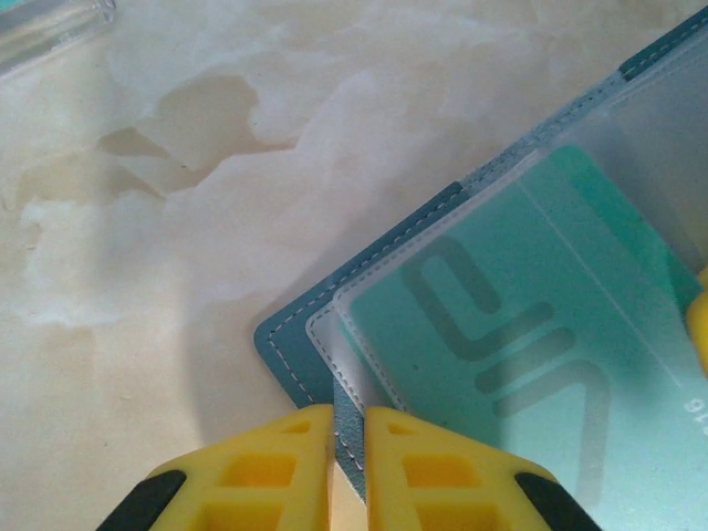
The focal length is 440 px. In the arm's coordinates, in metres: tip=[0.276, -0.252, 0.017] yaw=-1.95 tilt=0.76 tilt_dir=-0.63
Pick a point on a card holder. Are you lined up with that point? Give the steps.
Card holder: at (291, 345)
Where the gripper would land if lowered straight down: (348, 427)
Offset right in the picture: about -0.013 m
Offset up in the picture: about 0.017 m
Picture right, in the arm's axes = (cos(yaw), sin(yaw)) = (cos(-1.95), sin(-1.95)) = (-0.370, -0.929)
Picture up, in the arm's axes = (-sin(yaw), cos(yaw)) = (0.929, -0.370)
Move = offset right * picture right + offset up * picture up = -0.013 * (-0.370, -0.929) + 0.017 * (0.929, -0.370) = (0.021, 0.006) m
Goal = tip + move = (0.276, -0.252) + (0.021, 0.006) = (0.297, -0.246) m
Distance to move = sqrt(0.021^2 + 0.006^2) = 0.022 m
Lined up (within 0.02 m)? 0.022 >= 0.02, so no
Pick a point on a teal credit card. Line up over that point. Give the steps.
Teal credit card: at (520, 332)
Where the gripper would land if lowered straight down: (348, 427)
Offset right in the picture: about 0.049 m
Offset up in the picture: about 0.024 m
Picture right, in the arm's axes = (cos(yaw), sin(yaw)) = (cos(-1.95), sin(-1.95)) = (-0.370, -0.929)
Picture up, in the arm's axes = (-sin(yaw), cos(yaw)) = (0.929, -0.370)
Move = offset right * picture right + offset up * picture up = 0.049 * (-0.370, -0.929) + 0.024 * (0.929, -0.370) = (0.004, -0.054) m
Goal = tip + move = (0.276, -0.252) + (0.004, -0.054) = (0.280, -0.306) m
Distance to move = sqrt(0.004^2 + (-0.054)^2) = 0.054 m
Lined up already (within 0.02 m)? 0.054 >= 0.02, so no
